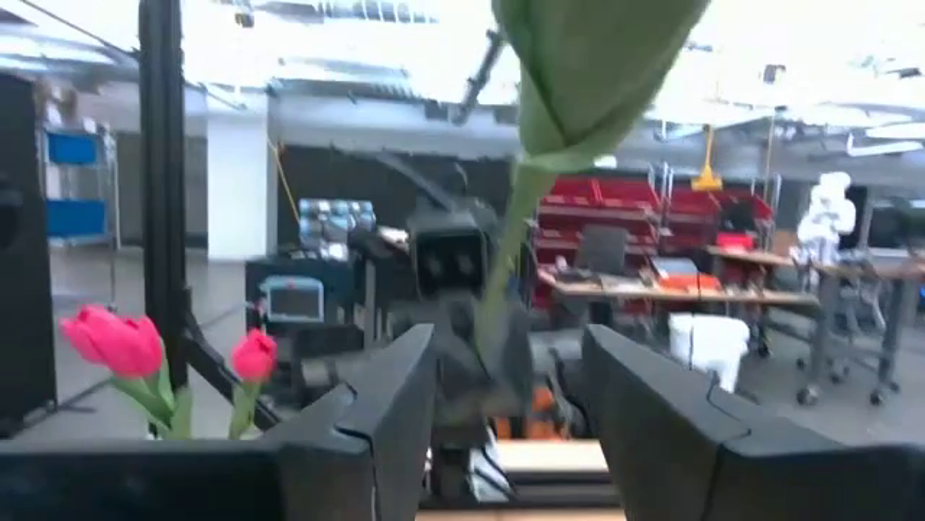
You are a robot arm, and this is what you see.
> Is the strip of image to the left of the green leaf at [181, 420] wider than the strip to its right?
No.
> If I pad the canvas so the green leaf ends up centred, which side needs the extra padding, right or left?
Left.
